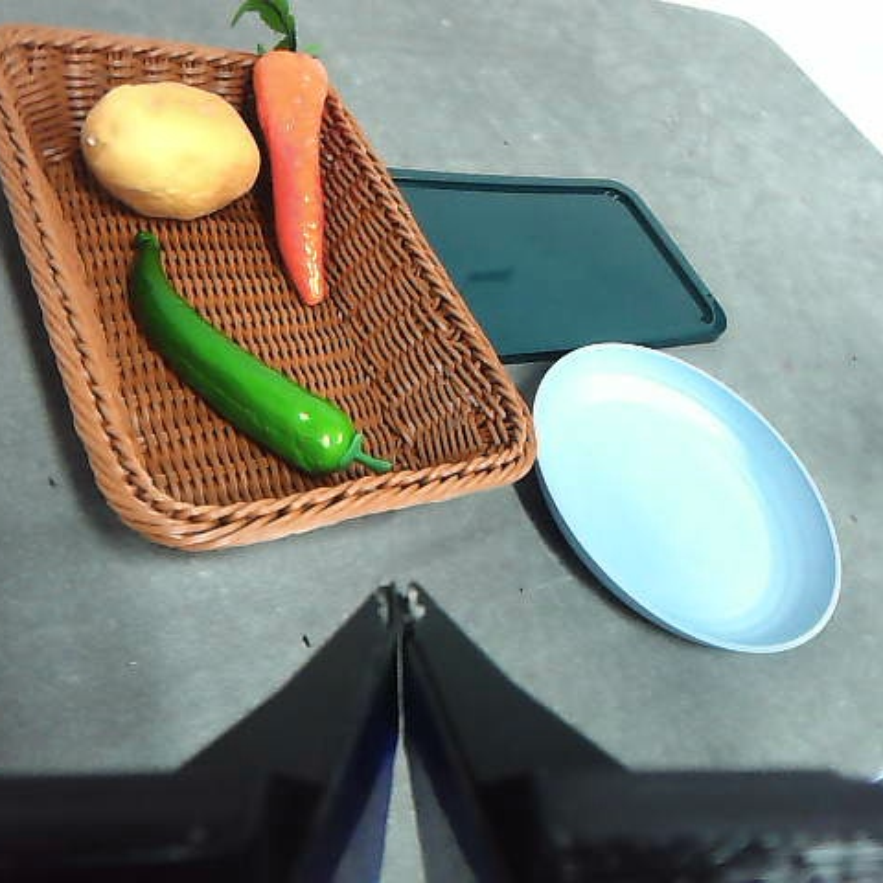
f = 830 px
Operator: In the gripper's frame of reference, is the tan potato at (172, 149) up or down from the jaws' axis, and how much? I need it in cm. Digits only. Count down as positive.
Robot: -6.2
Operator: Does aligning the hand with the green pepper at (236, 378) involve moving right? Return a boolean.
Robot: False
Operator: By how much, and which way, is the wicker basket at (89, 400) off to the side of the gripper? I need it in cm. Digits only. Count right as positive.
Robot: -11.5
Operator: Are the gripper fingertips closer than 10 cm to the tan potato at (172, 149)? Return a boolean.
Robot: False
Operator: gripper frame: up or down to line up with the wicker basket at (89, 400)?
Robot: down
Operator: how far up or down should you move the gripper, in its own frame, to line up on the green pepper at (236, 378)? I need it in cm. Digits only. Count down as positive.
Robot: 2.8
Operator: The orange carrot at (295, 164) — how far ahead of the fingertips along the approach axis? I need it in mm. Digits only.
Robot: 351
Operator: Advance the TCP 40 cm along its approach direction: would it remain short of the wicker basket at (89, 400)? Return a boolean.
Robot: False
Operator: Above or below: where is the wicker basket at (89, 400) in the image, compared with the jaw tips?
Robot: Above
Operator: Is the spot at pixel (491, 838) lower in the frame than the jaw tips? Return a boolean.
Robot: True
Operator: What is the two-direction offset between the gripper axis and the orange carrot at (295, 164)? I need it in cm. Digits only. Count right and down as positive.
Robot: [-5.5, -5.4]
